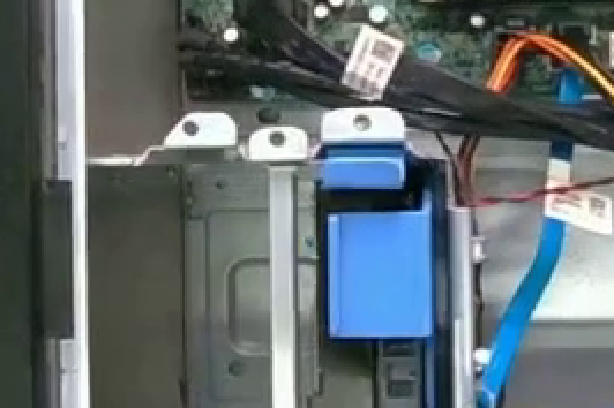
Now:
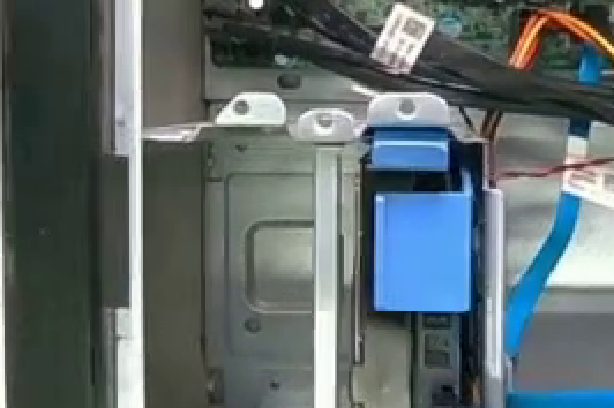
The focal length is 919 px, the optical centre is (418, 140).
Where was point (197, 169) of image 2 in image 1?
[175, 207]
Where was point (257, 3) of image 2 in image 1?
[232, 36]
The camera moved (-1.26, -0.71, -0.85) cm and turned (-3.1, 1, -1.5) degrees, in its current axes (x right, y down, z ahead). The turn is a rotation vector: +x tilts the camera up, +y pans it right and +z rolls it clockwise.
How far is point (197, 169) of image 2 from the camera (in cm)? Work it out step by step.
Match in image 1: (175, 207)
Lens distortion: small
Corrected for the turn = (175, 207) rotated by (3.1, -1, 1.5) degrees = (157, 151)
Parallax in x = 157 - 197 = -40 px
Pixels from centre = 157 - 418 = -261 px
Depth = (focal length · move right - pixels from centre · move ahead) / parallax = (919 · (-1.26) - (-261) · (-0.85)) / (-40) = (-1157.94 - 221.85) / (-40) = -1379.79 / (-40) = 34.5 cm
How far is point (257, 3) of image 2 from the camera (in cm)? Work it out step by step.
Match in image 1: (232, 36)
Lens distortion: small
Corrected for the turn = (232, 36) rotated by (3.1, -1, 1.5) degrees = (217, -20)
Parallax in x = 217 - 257 = -40 px
Pixels from centre = 217 - 418 = -201 px
Depth = (focal length · move right - pixels from centre · move ahead) / parallax = (919 · (-1.26) - (-201) · (-0.85)) / (-40) = (-1157.94 - 170.85) / (-40) = -1328.79 / (-40) = 33.2 cm
